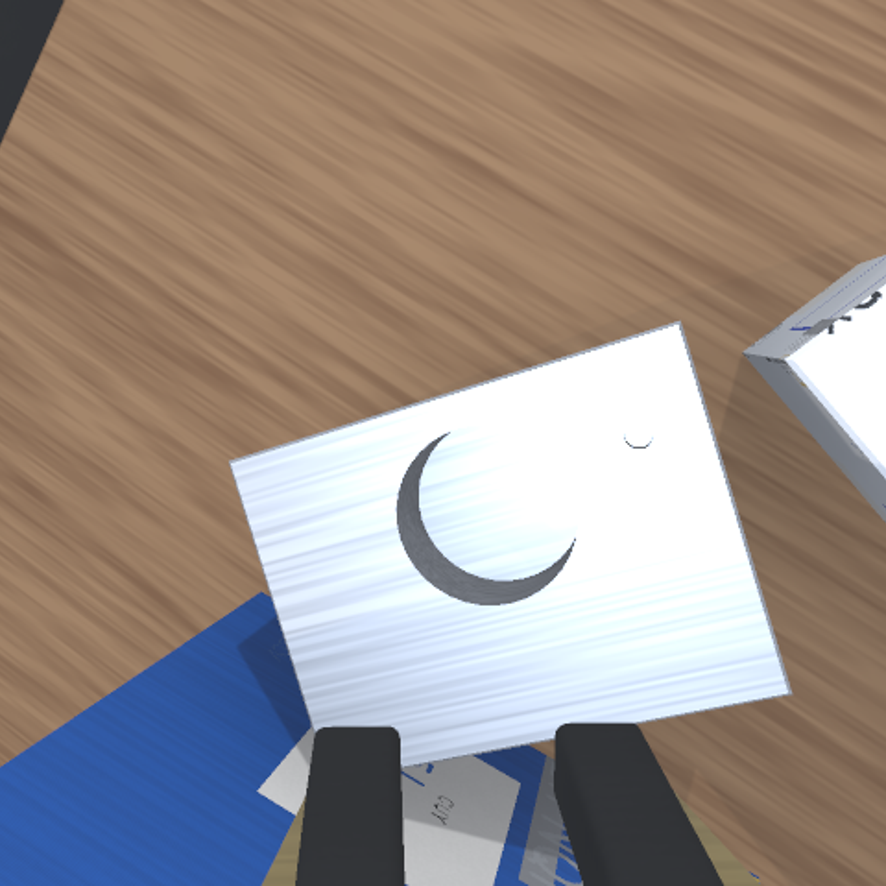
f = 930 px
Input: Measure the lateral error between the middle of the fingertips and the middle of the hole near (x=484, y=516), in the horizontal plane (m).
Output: 0.023
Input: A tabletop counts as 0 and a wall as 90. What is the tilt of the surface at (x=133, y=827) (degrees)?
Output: 90
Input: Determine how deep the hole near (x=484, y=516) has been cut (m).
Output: 0.015
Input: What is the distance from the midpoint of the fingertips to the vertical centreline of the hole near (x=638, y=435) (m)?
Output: 0.040
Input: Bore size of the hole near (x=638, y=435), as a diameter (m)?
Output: 0.004
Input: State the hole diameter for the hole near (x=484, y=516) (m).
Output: 0.027
